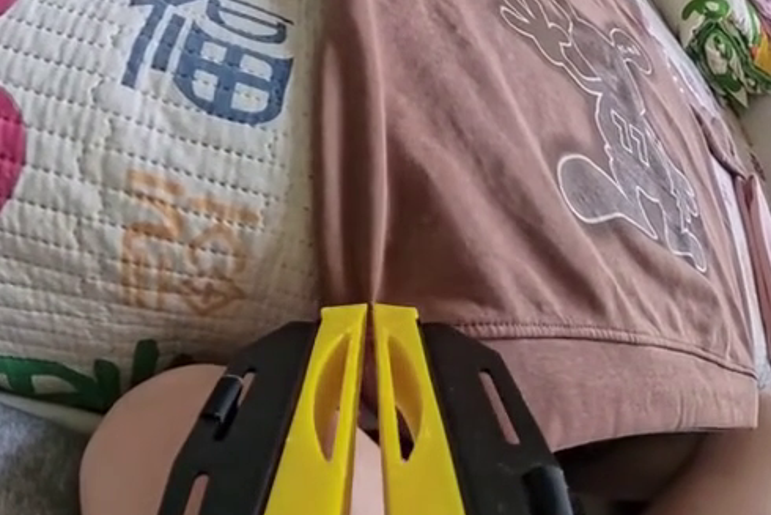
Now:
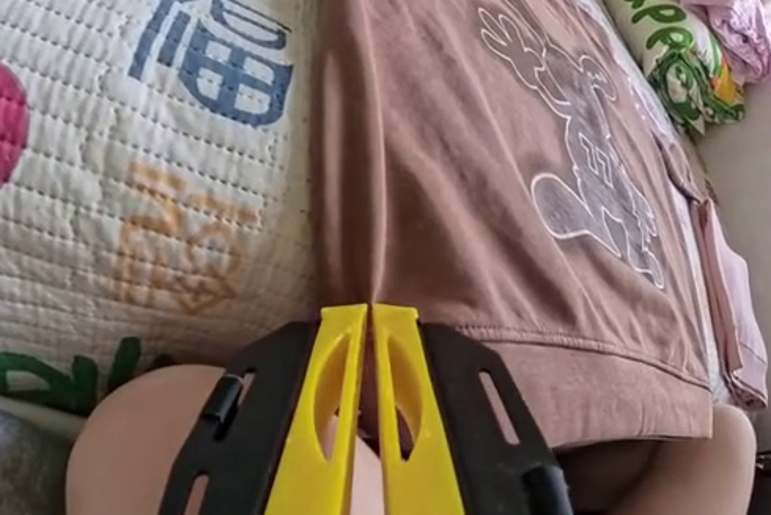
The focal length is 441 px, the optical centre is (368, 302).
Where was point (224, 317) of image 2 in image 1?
[236, 317]
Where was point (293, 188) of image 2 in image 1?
[295, 185]
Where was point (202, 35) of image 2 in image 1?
[197, 36]
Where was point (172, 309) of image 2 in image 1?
[183, 311]
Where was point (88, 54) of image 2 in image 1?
[81, 67]
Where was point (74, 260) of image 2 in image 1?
[82, 269]
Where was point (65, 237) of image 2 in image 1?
[70, 247]
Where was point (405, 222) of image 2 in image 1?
[409, 216]
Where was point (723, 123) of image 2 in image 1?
[765, 94]
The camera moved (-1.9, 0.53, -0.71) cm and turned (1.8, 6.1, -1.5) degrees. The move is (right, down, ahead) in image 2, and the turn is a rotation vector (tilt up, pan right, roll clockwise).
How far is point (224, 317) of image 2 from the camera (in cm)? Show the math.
Match in image 1: (236, 317)
Lens distortion: small
With the camera's turn undone = (236, 317) rotated by (-1.8, -6.1, 1.5) degrees = (182, 328)
Shift in x = 182 - 224 = -42 px
Pixels from centre = 182 - 368 = -186 px
Depth = (focal length × move right - pixels from centre × move ahead) / shift = (441 × (-1.9) - (-186) × (-0.71)) / (-42) = (-837.9 - 132.06) / (-42) = -969.96 / (-42) = 23.1 cm
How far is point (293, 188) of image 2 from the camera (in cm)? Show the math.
Match in image 1: (295, 185)
Lens distortion: small
With the camera's turn undone = (295, 185) rotated by (-1.8, -6.1, 1.5) degrees = (249, 195)
Shift in x = 249 - 293 = -44 px
Pixels from centre = 249 - 368 = -119 px
Depth = (focal length × move right - pixels from centre × move ahead) / shift = (441 × (-1.9) - (-119) × (-0.71)) / (-44) = (-837.9 - 84.49) / (-44) = -922.39 / (-44) = 21.0 cm
